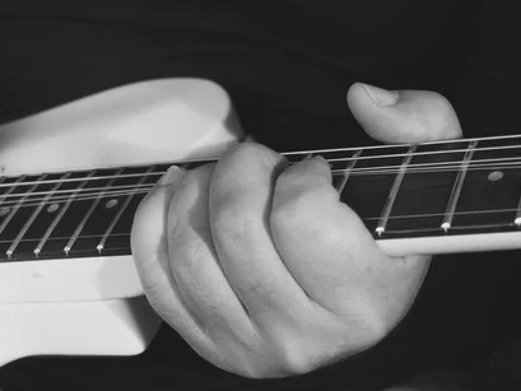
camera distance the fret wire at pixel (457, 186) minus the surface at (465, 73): -254 mm
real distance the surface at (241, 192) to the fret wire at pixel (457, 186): 114 mm
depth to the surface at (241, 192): 682 mm
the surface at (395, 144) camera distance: 743 mm
